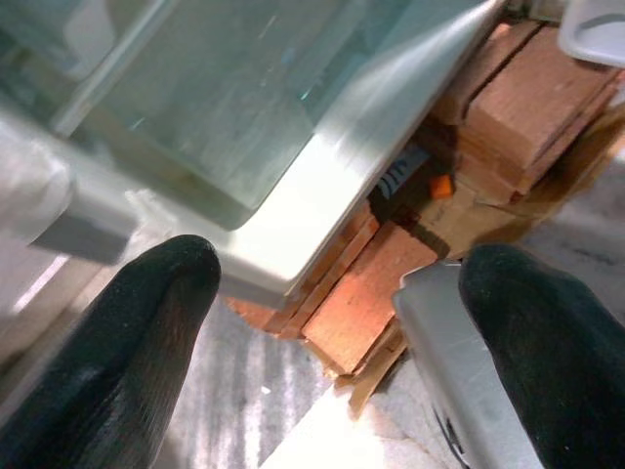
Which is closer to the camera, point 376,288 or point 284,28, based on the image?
point 284,28

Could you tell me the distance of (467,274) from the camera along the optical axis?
94 millimetres

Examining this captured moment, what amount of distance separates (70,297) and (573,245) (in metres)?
0.920

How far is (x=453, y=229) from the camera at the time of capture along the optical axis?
0.619m

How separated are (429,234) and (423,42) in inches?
11.59

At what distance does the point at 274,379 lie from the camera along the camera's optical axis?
666 mm

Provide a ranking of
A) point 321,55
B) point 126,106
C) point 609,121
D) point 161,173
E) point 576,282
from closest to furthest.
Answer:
point 576,282
point 126,106
point 161,173
point 321,55
point 609,121

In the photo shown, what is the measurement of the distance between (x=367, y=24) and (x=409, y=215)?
1.035ft

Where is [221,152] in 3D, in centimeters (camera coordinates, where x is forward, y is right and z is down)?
(35.3, -8.3, -7.2)

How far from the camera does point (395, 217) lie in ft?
2.140

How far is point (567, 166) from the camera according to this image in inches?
21.20

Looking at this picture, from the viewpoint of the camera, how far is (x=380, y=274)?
0.571m

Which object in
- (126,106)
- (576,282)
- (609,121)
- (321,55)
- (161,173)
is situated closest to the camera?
(576,282)

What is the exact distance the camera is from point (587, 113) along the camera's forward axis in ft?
1.617

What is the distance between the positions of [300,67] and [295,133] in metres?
0.067

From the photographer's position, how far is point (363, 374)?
570 mm

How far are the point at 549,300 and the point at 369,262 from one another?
516 millimetres

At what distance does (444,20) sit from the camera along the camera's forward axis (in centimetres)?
43.8

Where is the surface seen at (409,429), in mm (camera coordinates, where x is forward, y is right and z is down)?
(575, 137, 282)

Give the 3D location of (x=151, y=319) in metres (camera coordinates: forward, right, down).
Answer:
(0.064, -0.026, 0.014)

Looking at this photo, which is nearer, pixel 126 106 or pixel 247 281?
pixel 126 106

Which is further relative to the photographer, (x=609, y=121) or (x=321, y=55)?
(x=609, y=121)

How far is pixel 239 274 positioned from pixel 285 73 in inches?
7.38
